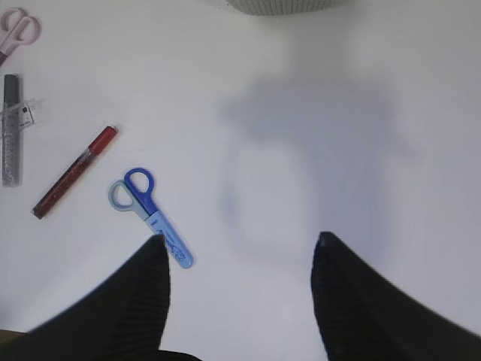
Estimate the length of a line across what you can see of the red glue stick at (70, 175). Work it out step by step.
Actual size ≈ 13.3 cm
Edge pixels: (35, 216), (114, 127)
Size in pixels = √((114 − 35)² + (216 − 127)²) = 119 px
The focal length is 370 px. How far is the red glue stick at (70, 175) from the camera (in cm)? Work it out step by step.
Depth = focal length × actual size / size in pixels = 370 × 13.3 / 119 = 41.4 cm
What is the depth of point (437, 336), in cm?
6.6
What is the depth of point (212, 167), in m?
0.397
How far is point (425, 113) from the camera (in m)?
0.368
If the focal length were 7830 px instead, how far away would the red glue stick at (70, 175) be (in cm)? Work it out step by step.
Depth = focal length × actual size / size in pixels = 7830 × 13.3 / 119 = 875.1 cm
